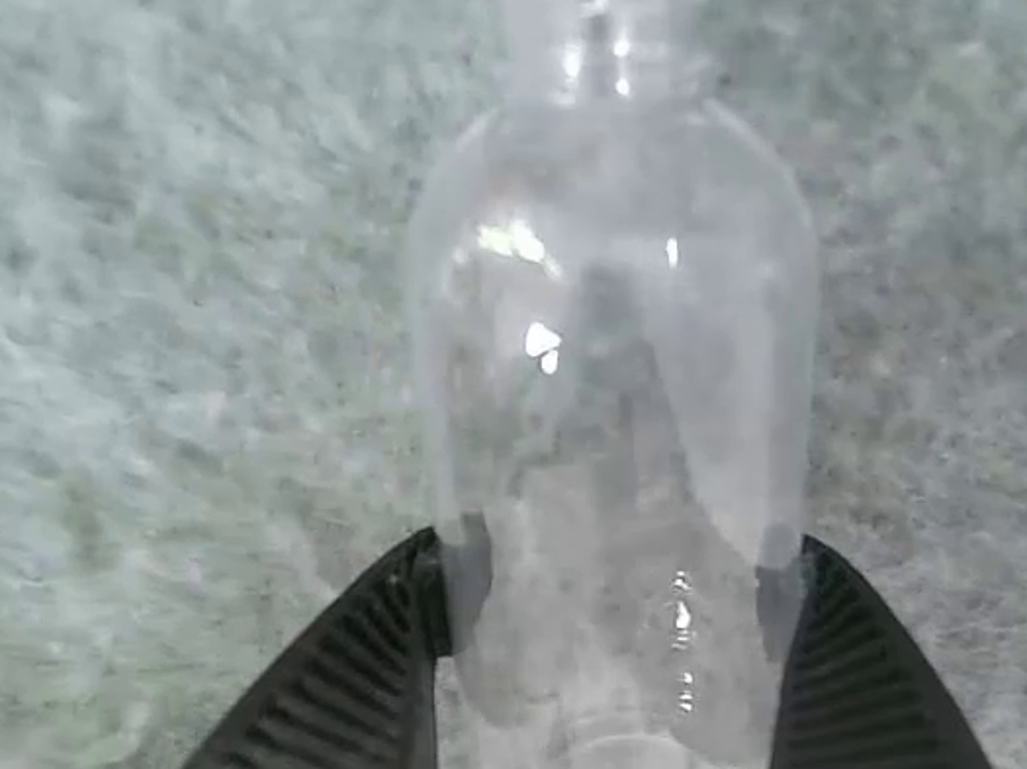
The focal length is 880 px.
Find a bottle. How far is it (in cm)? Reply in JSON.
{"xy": [613, 278], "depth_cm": 11.2}
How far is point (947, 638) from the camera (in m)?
0.146
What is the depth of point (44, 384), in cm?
13.3
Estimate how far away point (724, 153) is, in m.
0.108
